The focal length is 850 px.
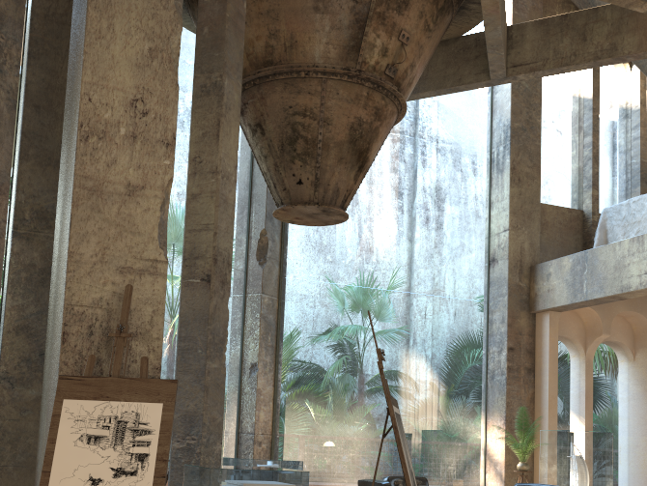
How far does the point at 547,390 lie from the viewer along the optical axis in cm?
1231

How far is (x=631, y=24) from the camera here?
9973 mm

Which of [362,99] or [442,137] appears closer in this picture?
[362,99]

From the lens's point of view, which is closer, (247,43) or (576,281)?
(247,43)

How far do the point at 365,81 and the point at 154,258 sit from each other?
4085 millimetres

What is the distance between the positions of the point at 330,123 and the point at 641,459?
25.9 ft

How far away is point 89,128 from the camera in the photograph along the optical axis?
5.43 metres

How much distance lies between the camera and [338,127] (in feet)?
29.0

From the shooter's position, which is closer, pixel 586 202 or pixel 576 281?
pixel 576 281

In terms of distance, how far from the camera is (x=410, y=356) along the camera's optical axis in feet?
179

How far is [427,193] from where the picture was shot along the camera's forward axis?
2250 inches

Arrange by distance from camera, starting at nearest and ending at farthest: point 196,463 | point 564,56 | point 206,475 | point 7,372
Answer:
point 196,463
point 7,372
point 564,56
point 206,475

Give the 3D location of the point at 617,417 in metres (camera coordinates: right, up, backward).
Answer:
(18.73, -11.12, -53.49)

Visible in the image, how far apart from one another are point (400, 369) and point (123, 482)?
4955 centimetres

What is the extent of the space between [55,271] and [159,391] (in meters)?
1.63

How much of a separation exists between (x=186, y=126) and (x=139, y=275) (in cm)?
4330

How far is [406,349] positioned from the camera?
54376 mm

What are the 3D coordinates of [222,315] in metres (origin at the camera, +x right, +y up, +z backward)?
(-0.85, -0.61, -7.13)

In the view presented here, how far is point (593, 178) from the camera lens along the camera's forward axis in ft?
44.8

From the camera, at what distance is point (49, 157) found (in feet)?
28.9

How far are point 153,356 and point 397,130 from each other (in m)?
52.6

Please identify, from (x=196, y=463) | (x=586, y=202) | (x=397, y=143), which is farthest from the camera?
(x=397, y=143)

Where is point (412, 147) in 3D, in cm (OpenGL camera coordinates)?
(589, 623, -5743)
